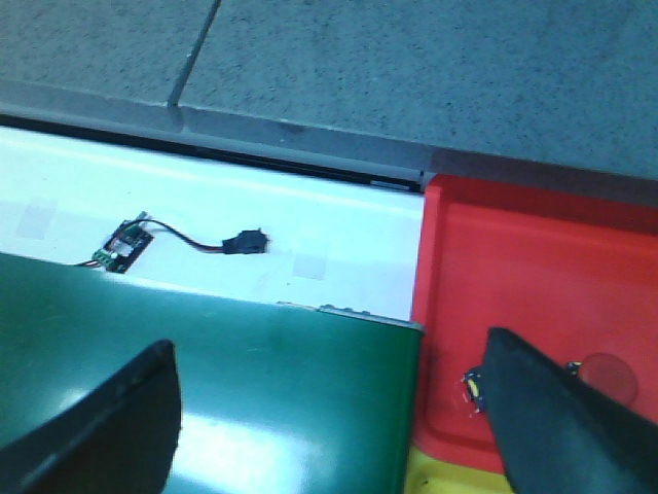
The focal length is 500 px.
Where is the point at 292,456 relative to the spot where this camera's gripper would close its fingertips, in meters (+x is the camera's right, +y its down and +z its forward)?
(-0.025, 0.115, 0.222)

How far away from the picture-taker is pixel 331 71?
45.4 centimetres

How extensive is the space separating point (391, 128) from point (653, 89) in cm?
22.7

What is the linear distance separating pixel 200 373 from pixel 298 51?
0.292 m

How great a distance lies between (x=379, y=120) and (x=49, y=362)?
31.6cm

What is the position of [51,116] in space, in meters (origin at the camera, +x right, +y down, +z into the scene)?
(-0.286, -0.124, 0.533)

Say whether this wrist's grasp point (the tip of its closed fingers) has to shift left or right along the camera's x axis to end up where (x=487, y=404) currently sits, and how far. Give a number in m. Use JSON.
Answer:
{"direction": "right", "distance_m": 0.032}

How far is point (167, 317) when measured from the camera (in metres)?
0.383

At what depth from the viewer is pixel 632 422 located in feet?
0.246

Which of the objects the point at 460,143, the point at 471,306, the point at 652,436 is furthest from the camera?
the point at 471,306

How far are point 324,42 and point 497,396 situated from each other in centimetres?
42.4

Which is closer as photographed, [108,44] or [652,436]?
[652,436]

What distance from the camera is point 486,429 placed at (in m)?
0.399

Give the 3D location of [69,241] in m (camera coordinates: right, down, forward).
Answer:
(-0.245, 0.006, 0.489)

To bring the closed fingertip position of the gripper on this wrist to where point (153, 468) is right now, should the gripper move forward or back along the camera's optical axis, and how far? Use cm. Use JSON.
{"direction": "back", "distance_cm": 2.0}

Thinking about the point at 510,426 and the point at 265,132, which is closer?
the point at 510,426

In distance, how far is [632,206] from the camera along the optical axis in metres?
0.440

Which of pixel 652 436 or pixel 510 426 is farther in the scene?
pixel 510 426

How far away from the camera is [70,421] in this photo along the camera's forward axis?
8.0 centimetres

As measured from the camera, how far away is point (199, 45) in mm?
473

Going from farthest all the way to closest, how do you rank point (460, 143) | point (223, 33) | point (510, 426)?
point (223, 33) → point (460, 143) → point (510, 426)

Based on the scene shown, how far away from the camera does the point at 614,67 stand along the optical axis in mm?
446

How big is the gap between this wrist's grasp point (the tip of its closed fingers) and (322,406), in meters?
0.250

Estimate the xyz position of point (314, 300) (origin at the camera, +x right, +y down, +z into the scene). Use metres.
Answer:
(-0.011, 0.058, 0.455)

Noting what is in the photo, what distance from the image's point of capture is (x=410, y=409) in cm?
34.9

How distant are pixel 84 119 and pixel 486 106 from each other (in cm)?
39.6

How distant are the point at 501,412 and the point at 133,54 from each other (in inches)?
18.46
